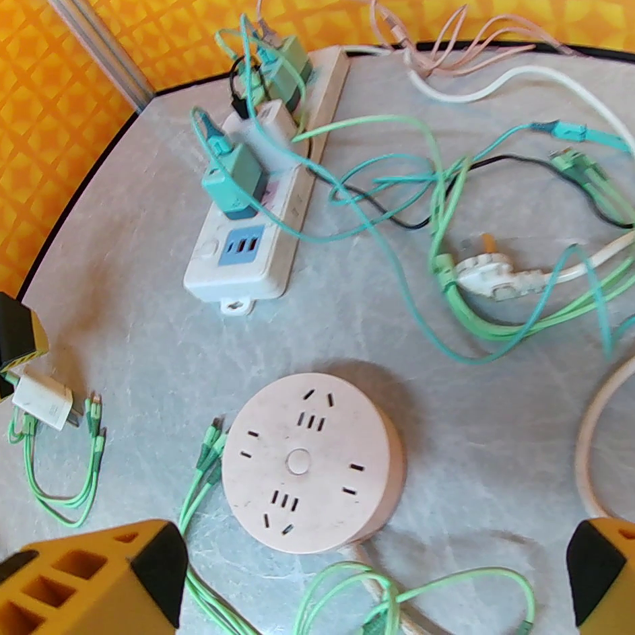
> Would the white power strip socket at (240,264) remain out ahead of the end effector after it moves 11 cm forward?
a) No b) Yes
b
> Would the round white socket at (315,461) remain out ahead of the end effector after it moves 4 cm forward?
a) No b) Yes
b
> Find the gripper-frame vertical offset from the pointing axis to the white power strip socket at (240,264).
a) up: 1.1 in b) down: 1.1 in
b
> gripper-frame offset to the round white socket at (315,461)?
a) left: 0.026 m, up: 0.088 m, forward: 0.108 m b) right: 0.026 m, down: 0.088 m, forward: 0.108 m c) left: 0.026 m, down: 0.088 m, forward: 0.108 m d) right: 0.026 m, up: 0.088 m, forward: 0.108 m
c
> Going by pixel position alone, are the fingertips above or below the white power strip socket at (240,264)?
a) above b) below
b
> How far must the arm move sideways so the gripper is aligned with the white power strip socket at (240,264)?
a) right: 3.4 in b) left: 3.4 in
b
